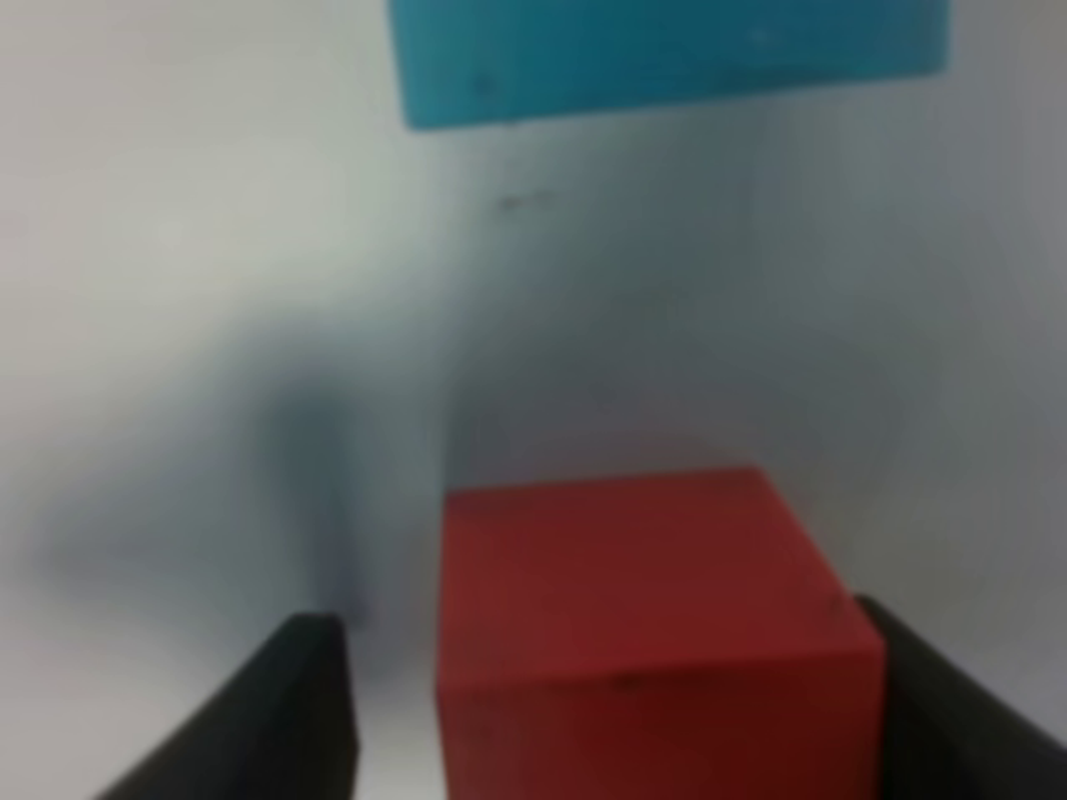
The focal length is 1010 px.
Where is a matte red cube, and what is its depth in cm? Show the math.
Pixel: (642, 617)
Endpoints: (440, 634), (876, 634)
Size in pixels = 876 − 440 = 436 px
True size ≈ 4.0 cm
Depth = focal length × true size / size in pixels = 1010 × 4.0 / 436 = 9.3 cm
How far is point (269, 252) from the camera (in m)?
0.117
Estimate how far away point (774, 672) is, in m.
0.091
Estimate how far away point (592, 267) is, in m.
0.121
